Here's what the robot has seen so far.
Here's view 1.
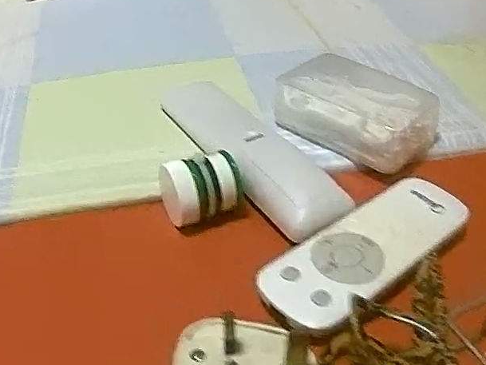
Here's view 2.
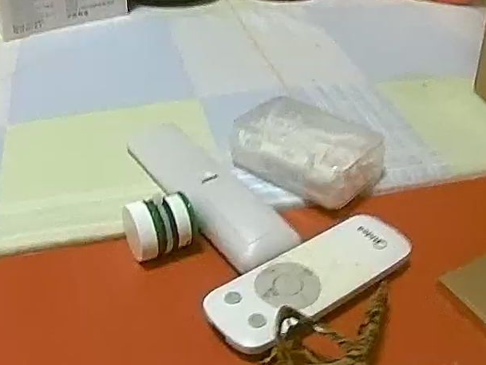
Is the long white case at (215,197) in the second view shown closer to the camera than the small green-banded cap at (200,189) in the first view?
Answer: no
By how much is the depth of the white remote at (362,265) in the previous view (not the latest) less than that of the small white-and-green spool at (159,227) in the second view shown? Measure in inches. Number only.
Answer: 2.1
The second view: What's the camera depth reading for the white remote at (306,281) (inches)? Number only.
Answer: 11.2
